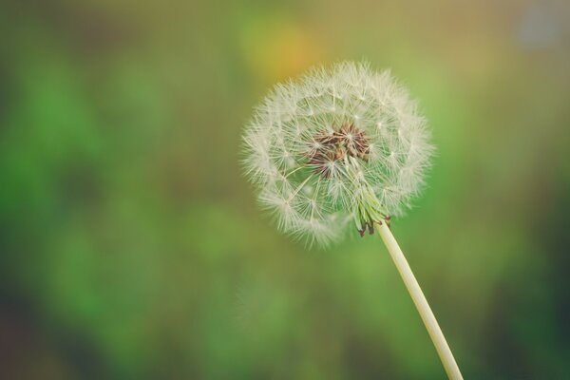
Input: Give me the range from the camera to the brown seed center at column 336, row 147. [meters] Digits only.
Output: 0.193
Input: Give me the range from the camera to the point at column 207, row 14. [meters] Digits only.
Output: 0.218
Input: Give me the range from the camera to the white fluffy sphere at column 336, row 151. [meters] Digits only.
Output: 0.192
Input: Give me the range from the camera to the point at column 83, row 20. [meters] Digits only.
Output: 0.211
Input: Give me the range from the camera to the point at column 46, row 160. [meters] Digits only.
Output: 0.212
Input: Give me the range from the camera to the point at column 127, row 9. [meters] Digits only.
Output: 0.214
